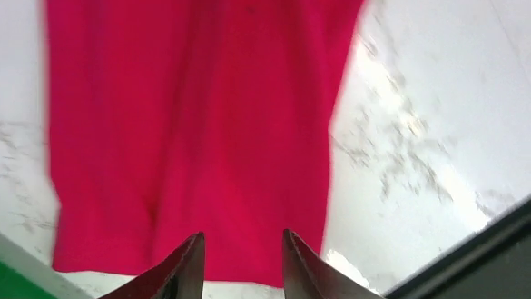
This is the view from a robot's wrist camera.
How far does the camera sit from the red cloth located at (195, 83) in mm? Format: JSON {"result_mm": 244}
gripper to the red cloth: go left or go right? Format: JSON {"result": "left"}
